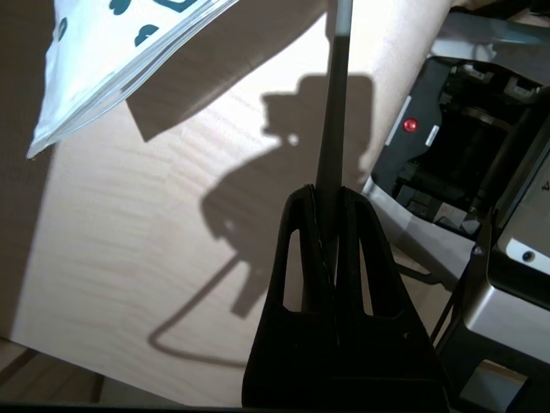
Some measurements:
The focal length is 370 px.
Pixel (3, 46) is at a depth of 24.2 cm.
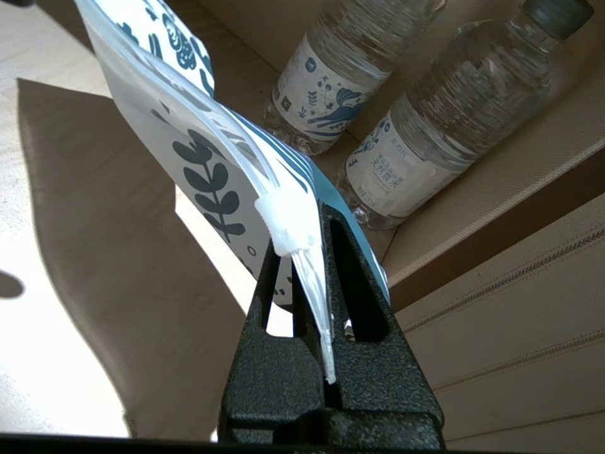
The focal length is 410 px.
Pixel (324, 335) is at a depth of 8.3 cm.
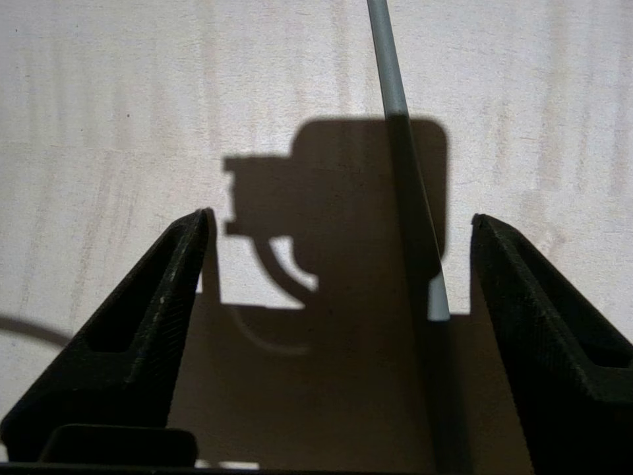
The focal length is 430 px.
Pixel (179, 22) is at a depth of 12.0 cm.
